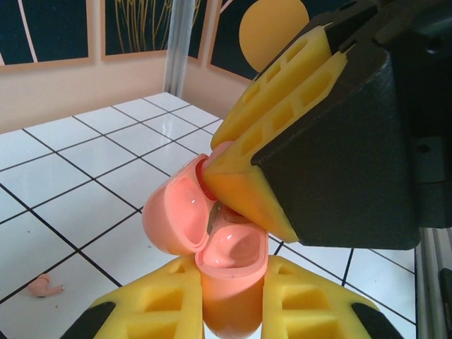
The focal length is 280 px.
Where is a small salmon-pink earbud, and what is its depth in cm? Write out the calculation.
Location: (38, 287)
Opposite edges: (37, 277), (51, 294)
Size in pixels = √((51 - 37)² + (294 - 277)²) = 22 px
True size ≈ 2.4 cm
Distance = focal length × true size / size in pixels = 280 × 2.4 / 22 = 30.5 cm
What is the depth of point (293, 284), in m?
0.070
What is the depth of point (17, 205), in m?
0.374
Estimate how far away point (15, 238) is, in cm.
33.6
